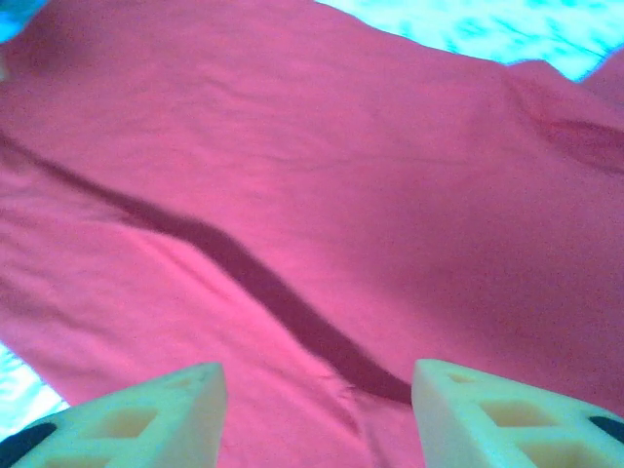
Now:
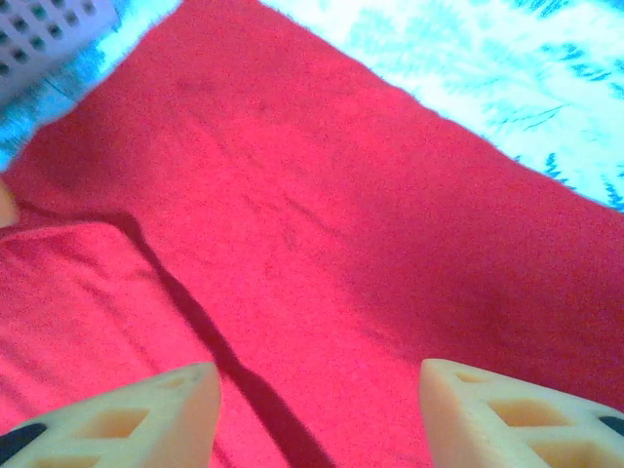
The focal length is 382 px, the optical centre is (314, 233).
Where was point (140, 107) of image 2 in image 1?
[79, 26]
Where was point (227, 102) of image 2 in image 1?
[151, 14]
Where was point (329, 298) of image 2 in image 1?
[242, 142]
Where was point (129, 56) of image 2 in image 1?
out of view
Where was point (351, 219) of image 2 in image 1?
[255, 86]
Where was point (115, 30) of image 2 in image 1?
out of view
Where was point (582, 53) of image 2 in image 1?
out of view
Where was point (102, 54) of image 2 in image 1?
out of view
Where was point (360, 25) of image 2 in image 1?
out of view
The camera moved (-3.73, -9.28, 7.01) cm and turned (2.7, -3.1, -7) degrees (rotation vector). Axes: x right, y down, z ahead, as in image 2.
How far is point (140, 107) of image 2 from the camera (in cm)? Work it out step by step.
In image 1: (79, 26)
Lens distortion: small
Corrected for the turn = (79, 26) rotated by (-2.7, 3.1, 7) degrees = (136, 30)
Disparity in y = 30 - 107 = -77 px
Pixels from centre = 30 - 233 = -203 px
Depth = (focal length · move down - pixels from centre · move ahead) / disparity = (382 · (-9.28) - (-203) · 7.01) / (-77) = (-3544.96 - (-1423.03)) / (-77) = -2121.93 / (-77) = 27.6 cm
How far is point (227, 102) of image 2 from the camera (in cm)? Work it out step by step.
In image 1: (151, 14)
Lens distortion: small
Corrected for the turn = (151, 14) rotated by (-2.7, 3.1, 7) degrees = (204, 25)
Disparity in y = 25 - 102 = -77 px
Pixels from centre = 25 - 233 = -208 px
Depth = (focal length · move down - pixels from centre · move ahead) / disparity = (382 · (-9.28) - (-208) · 7.01) / (-77) = (-3544.96 - (-1458.08)) / (-77) = -2086.88 / (-77) = 27.1 cm
